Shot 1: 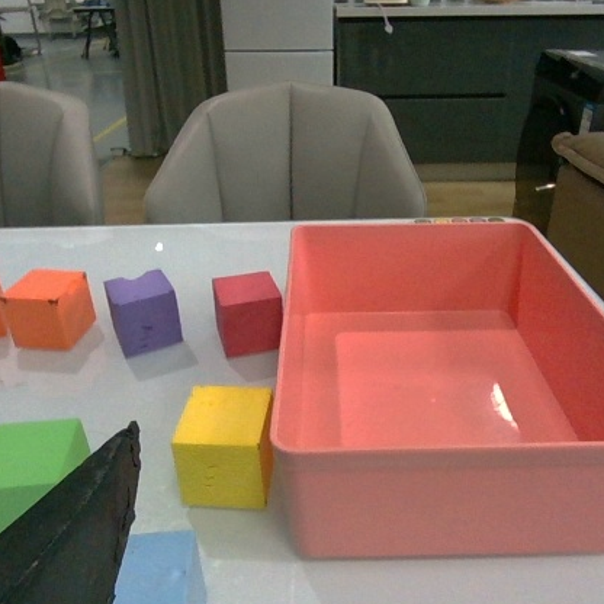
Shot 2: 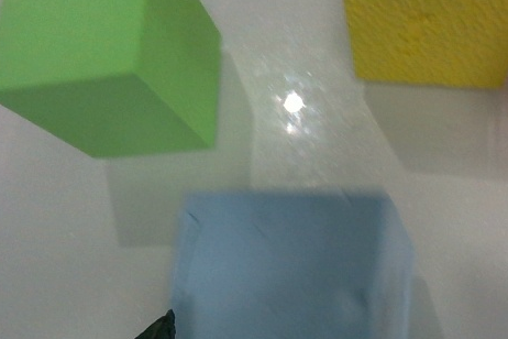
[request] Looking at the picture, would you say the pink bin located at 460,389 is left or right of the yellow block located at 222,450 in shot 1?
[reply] Right.
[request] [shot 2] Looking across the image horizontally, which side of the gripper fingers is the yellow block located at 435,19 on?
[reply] Right.
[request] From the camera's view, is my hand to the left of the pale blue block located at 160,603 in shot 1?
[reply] No.
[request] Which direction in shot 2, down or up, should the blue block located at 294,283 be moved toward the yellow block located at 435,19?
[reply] Up.
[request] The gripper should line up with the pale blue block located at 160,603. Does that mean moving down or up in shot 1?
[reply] Down.
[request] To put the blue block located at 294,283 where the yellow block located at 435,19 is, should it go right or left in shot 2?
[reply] Right.
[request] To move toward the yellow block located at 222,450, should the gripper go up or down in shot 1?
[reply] Down.
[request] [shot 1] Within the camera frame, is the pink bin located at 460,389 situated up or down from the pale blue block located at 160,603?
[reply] Up.
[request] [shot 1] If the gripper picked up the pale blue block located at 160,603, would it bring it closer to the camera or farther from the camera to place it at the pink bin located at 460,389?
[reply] Farther.
